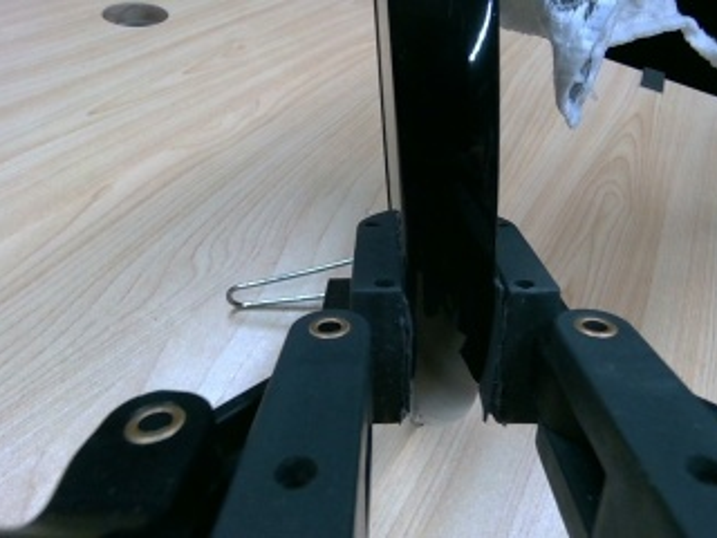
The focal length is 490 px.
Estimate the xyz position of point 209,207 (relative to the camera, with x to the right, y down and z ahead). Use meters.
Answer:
(-0.077, -0.032, 0.261)

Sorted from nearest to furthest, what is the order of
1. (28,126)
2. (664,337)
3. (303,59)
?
(664,337) → (28,126) → (303,59)

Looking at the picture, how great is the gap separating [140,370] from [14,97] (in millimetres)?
225

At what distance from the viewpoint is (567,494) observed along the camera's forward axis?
68 mm

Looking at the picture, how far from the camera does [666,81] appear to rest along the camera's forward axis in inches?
17.16

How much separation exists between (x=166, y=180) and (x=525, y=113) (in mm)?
259

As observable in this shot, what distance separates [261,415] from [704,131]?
0.452 metres

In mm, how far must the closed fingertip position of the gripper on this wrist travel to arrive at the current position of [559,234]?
194

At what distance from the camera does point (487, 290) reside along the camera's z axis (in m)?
0.084

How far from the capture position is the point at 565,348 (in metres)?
0.070

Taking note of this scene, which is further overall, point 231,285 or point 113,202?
point 113,202

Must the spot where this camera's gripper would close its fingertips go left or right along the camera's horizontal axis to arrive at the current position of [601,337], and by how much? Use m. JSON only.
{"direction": "right", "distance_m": 0.023}

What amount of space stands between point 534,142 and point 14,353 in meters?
0.317

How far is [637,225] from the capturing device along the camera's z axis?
0.932 ft

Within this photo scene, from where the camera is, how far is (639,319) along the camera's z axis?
0.232 meters

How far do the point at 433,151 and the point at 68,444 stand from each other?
0.548ft

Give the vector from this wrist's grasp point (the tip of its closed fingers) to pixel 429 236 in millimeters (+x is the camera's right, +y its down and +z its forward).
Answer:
(-2, -1, -27)

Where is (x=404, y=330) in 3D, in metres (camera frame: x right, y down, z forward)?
(0.008, 0.011, 0.084)

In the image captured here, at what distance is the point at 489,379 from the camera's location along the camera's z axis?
0.289 ft

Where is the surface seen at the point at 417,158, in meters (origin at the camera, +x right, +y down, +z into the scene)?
(0.009, -0.017, 0.075)

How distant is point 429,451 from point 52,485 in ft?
0.411

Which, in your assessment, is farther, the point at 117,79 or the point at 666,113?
the point at 666,113

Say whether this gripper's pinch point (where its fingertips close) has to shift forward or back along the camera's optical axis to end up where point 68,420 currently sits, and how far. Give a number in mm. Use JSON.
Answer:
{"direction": "forward", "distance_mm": 71}

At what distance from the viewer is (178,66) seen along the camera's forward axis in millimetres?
362

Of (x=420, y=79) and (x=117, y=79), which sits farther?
(x=117, y=79)

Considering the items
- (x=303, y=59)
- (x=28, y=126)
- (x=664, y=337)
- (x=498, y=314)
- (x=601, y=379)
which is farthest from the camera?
(x=303, y=59)

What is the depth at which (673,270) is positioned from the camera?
0.259 m
